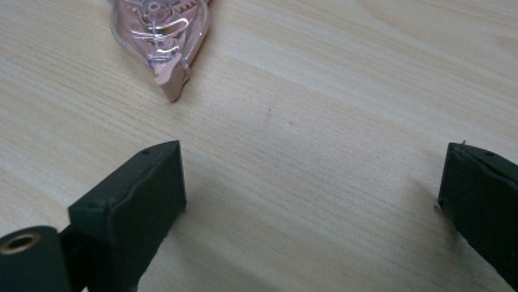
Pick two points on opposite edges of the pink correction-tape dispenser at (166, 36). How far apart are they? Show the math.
Real size ≈ 3.6 cm
Endpoints: (114, 36), (204, 36)
Apparent size = 204 − 114 = 90 px
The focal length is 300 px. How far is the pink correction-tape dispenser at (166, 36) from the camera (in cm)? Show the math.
Distance = focal length × real size / apparent size = 300 × 3.6 / 90 = 12.0 cm
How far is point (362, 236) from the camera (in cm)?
9.4
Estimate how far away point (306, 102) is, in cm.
11.8
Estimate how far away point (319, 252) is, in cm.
9.2
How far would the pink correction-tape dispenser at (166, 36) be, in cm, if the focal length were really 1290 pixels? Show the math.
Distance = focal length × real size / apparent size = 1290 × 3.6 / 90 = 51.6 cm
